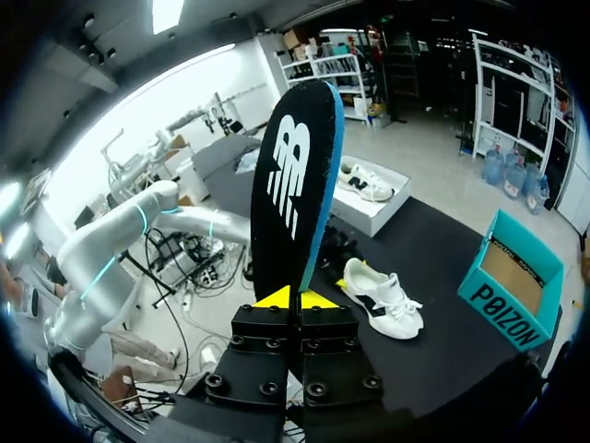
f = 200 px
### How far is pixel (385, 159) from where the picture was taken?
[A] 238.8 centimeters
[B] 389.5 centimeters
A

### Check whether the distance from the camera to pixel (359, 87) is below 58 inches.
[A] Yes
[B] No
B

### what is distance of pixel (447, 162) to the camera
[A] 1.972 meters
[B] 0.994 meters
A

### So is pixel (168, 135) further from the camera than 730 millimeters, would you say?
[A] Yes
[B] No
A

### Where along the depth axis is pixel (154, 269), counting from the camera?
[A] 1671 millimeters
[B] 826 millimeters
A

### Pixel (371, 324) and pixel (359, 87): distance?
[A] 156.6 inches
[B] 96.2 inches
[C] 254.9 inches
A

